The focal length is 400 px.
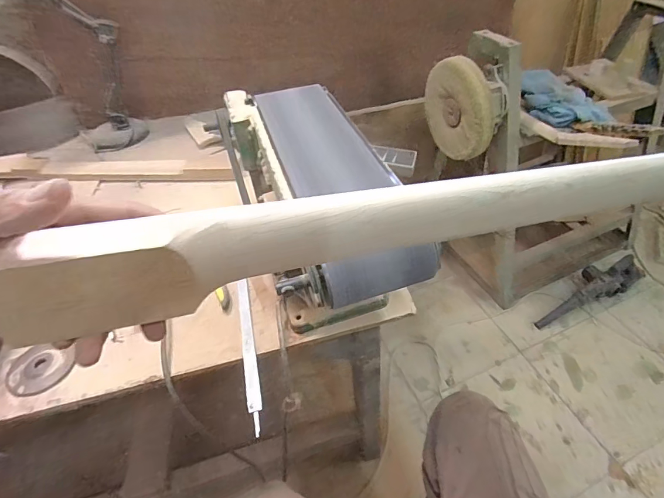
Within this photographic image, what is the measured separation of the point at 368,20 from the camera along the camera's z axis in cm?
117.4

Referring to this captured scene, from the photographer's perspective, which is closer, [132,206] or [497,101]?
[132,206]

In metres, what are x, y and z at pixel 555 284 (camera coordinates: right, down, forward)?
(0.805, 0.128, 1.371)

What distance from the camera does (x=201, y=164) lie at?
0.974 m

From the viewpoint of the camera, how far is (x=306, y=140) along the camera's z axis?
48.2 centimetres

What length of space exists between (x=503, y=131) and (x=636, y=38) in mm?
833

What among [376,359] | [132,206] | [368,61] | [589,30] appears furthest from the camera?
[589,30]

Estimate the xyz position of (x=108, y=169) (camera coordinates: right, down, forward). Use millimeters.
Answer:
(-523, -187, 980)

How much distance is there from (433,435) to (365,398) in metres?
0.221

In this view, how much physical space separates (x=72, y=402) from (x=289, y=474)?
68.6 cm

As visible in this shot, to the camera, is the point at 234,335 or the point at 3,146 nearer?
the point at 234,335

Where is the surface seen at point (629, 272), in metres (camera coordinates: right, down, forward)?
(1.077, 0.084, 1.358)

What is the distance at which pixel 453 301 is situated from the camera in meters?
1.461

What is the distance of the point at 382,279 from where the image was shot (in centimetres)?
34.6

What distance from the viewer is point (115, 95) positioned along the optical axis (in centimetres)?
106.2

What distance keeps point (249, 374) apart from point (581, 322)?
1.254 m

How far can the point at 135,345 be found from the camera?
0.602m

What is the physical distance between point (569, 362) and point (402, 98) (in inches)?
41.41

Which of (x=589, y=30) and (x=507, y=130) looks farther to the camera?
(x=589, y=30)

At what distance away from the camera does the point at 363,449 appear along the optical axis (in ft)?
3.582

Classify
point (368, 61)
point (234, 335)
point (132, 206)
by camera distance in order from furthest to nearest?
point (368, 61)
point (234, 335)
point (132, 206)

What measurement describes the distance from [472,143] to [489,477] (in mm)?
762

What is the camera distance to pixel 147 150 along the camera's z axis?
104.0cm
